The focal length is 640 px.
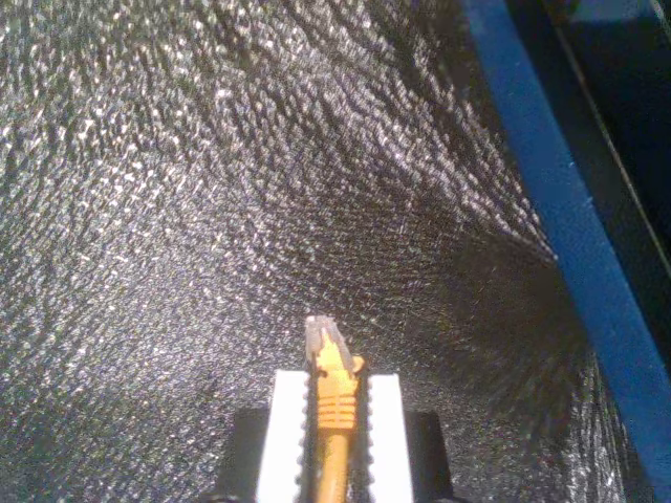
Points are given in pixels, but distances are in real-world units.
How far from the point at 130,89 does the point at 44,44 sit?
0.057 metres

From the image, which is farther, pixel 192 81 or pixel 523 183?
pixel 523 183

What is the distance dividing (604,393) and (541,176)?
181 millimetres

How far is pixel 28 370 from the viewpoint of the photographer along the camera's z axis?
1.107ft

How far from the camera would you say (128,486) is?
33.2cm

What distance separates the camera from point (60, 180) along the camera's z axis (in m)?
0.373

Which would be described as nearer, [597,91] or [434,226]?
[434,226]

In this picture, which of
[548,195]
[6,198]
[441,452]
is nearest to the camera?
[441,452]

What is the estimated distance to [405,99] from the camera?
17.83 inches

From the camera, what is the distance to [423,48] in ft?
1.546

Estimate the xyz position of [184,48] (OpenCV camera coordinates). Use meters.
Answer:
(-0.104, -0.131, 0.419)

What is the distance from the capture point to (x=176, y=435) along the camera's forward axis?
0.346 m

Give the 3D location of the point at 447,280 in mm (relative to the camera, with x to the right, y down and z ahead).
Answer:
(68, 20, 419)

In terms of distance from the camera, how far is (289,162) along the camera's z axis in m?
0.415

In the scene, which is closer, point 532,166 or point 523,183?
point 523,183

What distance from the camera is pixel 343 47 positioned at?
17.75 inches

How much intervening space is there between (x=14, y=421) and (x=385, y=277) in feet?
0.728

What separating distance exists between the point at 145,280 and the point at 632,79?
382 millimetres

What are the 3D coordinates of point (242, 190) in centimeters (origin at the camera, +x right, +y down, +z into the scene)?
(-6.3, -3.7, 40.1)

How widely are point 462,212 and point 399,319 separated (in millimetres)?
93

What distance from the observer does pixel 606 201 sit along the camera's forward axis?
0.509 m

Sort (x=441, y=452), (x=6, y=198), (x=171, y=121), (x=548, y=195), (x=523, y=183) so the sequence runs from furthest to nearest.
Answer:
(x=548, y=195) > (x=523, y=183) > (x=171, y=121) > (x=6, y=198) > (x=441, y=452)

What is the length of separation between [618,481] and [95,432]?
0.310 metres
